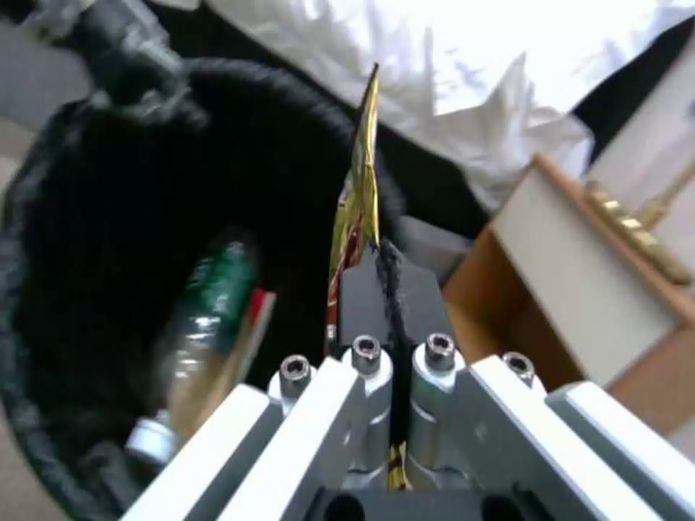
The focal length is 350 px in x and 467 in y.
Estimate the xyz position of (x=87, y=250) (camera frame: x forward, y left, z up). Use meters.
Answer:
(0.248, 0.186, 0.006)

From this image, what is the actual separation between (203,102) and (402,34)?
0.46 m

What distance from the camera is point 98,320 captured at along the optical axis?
261 millimetres

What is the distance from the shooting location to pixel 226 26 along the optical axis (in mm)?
593

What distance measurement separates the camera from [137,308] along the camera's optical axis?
0.30 metres

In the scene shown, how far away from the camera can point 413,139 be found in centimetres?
74.0

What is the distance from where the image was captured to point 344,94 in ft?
2.19

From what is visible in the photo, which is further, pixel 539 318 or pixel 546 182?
pixel 539 318

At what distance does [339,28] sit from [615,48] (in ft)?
2.43

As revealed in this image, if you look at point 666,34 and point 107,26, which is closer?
point 107,26

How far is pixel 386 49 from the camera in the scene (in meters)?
0.63

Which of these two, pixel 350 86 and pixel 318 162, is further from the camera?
pixel 350 86

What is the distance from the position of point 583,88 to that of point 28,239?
1.07 m

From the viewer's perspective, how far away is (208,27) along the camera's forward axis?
0.59 metres

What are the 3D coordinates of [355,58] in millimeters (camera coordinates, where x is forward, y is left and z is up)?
(633, -14, 274)

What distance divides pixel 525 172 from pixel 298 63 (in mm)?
548

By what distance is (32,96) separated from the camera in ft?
2.02

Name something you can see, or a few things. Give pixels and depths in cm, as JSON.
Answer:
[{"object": "bottle", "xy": [214, 304], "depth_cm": 32.1}, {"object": "wrapper", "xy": [362, 174], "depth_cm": 15.5}]
